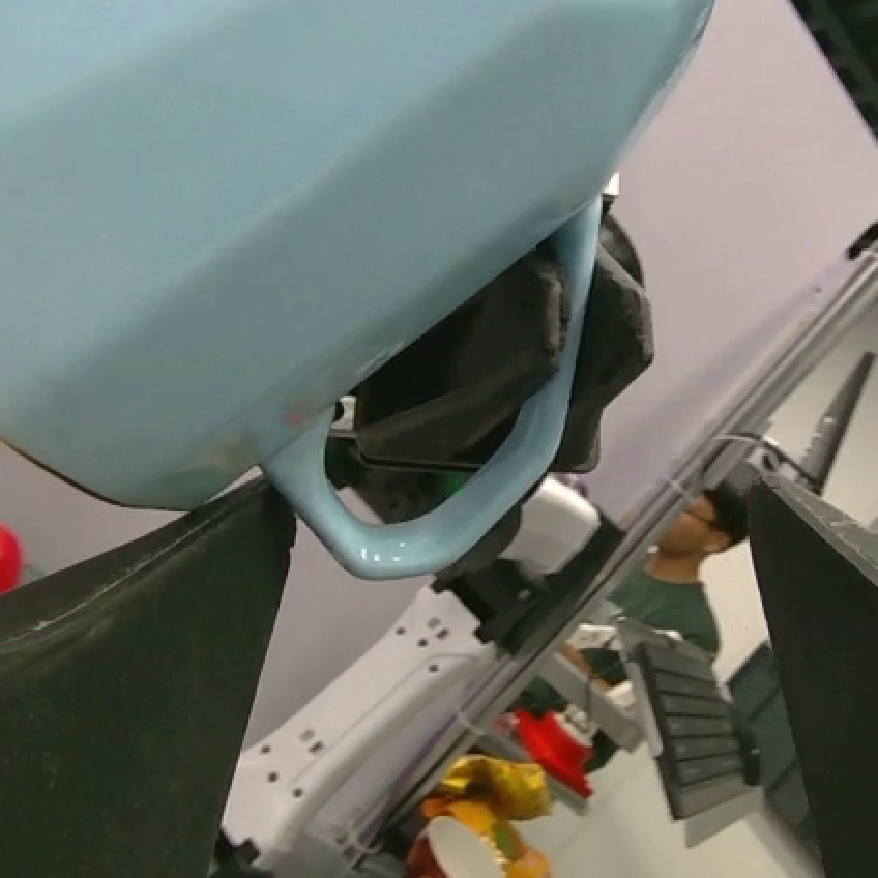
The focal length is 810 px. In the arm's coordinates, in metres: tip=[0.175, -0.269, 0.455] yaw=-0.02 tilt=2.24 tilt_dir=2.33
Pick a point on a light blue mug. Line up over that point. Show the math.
Light blue mug: at (222, 133)
Going straight down, the gripper lands at: (517, 493)
Error right in the picture ≈ -0.042 m
Error up in the picture ≈ -0.076 m (measured parallel to the ground, though from here the point appears above the landing spot)
Picture right, in the arm's axes = (cos(yaw), sin(yaw)) = (cos(-0.02), sin(-0.02)) = (1.000, -0.020)
Picture up, in the arm's axes = (-sin(yaw), cos(yaw)) = (0.020, 1.000)
Move = error right · picture right + error up · picture up = -0.042 · (1.000, -0.020) + (-0.076) · (0.020, 1.000) = (-0.044, -0.075) m
New position = tip + move = (0.175, -0.269) + (-0.044, -0.075) = (0.131, -0.344) m
Distance to move = √((-0.044)² + (-0.075)²) = 0.087 m
Lined up before moving (within 0.02 m)? 0.087 ≥ 0.02, so no
